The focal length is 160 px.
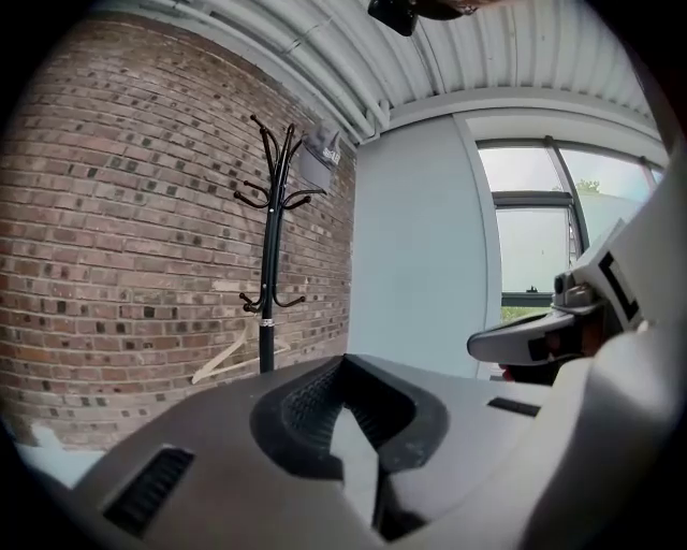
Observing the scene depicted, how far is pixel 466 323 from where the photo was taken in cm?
92.4

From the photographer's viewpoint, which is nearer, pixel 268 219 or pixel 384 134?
pixel 268 219

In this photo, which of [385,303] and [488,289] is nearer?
[488,289]

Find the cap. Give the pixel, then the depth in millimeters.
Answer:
(318, 160), 421 millimeters

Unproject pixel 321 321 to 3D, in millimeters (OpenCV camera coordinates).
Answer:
(-161, 342, 1152)

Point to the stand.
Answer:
[272, 246]

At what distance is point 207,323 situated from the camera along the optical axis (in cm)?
55.7

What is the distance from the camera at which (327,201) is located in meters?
1.21

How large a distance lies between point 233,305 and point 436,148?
1906 millimetres

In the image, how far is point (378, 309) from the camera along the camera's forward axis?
1.31m

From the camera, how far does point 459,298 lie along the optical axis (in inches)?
38.23

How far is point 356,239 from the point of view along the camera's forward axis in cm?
149.6

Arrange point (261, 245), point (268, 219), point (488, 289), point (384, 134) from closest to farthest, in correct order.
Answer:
1. point (268, 219)
2. point (261, 245)
3. point (488, 289)
4. point (384, 134)

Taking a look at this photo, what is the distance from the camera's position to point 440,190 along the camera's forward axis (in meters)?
1.09

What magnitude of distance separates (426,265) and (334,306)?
776 mm

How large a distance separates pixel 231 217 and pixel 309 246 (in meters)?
0.52

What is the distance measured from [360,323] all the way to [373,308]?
186mm

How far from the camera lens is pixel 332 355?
1244 millimetres

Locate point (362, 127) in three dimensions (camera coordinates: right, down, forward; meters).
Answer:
(0.169, -1.329, 1.153)
